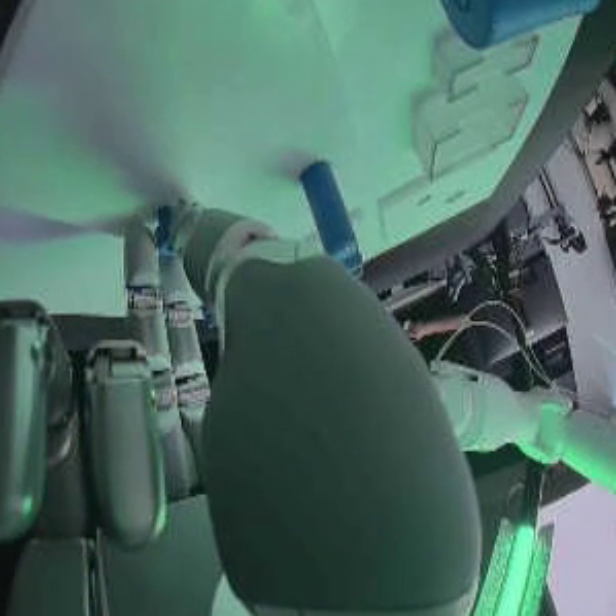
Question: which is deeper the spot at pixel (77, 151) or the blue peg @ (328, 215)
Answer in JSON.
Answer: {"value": "blue peg @ (328, 215)"}

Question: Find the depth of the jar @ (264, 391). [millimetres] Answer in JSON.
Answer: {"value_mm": null}

